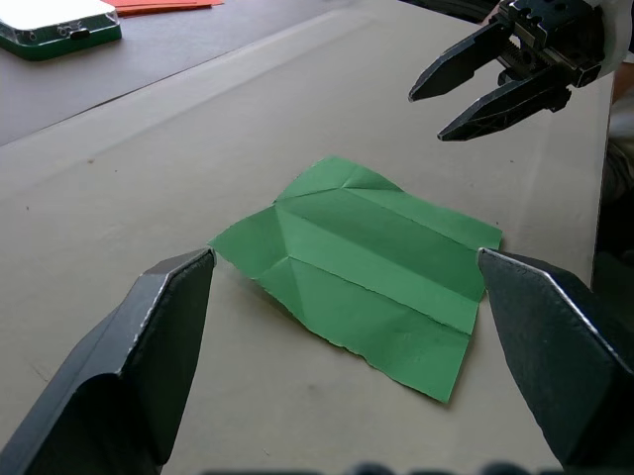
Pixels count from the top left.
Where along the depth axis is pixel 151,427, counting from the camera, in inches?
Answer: About 2.5in.
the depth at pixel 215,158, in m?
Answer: Depth: 0.278m.
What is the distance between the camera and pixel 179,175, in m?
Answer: The depth is 0.263m.
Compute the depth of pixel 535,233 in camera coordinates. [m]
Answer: Looks like 0.262m.
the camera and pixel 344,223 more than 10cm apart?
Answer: Yep.
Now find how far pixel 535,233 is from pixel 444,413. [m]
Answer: Just about 0.150m.
